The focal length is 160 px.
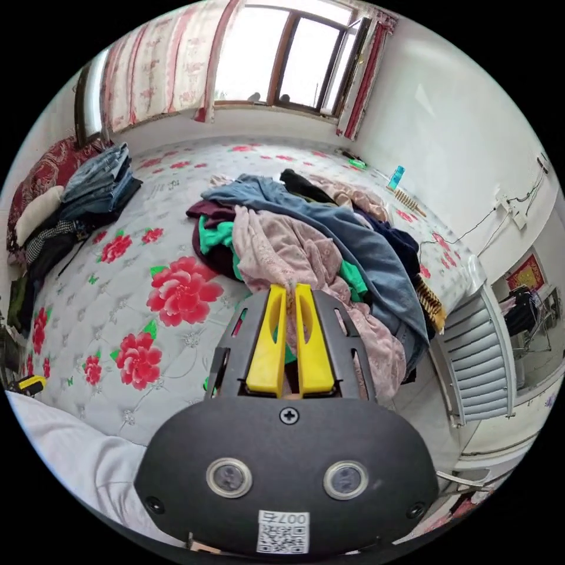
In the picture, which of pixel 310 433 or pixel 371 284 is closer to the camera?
pixel 310 433

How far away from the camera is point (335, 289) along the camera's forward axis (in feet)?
1.190

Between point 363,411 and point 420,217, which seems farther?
point 420,217

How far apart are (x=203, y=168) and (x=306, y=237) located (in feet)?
3.175

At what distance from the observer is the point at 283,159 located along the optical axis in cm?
107.5

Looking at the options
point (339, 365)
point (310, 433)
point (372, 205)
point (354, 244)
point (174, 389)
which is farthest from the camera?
point (372, 205)

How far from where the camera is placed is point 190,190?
652 mm

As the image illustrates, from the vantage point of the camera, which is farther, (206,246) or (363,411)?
(206,246)

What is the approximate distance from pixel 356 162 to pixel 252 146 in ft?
3.739

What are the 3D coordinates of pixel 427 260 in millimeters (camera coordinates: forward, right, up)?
(724, 815, 155)

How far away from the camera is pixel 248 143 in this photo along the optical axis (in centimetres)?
122.4

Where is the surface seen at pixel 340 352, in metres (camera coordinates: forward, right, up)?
(0.069, 0.025, -0.029)

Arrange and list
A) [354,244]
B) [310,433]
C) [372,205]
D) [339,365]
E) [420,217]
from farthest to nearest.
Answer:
[420,217] > [372,205] > [354,244] > [339,365] > [310,433]

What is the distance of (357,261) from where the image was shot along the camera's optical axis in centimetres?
37.4

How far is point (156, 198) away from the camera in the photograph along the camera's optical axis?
59.7cm

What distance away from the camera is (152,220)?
1.690ft

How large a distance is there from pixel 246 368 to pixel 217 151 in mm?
1598

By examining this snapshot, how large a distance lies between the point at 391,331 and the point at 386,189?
1519 millimetres

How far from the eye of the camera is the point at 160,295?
0.371m

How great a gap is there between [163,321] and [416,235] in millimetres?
1326

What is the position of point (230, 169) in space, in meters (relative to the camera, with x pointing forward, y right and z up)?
(0.828, -0.328, 0.718)

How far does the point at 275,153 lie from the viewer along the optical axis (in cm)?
114.0

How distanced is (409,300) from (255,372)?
1.388 feet
